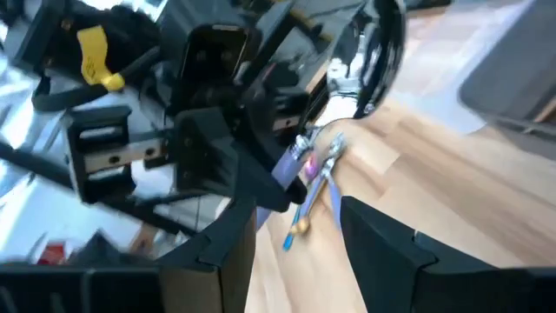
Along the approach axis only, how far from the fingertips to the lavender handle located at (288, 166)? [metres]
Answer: Close to 0.060 m.
